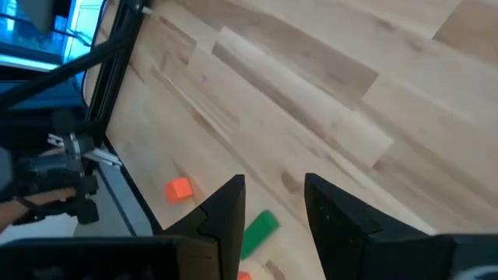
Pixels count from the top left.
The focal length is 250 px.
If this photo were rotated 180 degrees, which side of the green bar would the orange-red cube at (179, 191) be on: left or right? Right.
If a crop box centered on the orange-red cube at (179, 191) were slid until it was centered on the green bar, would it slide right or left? Right.
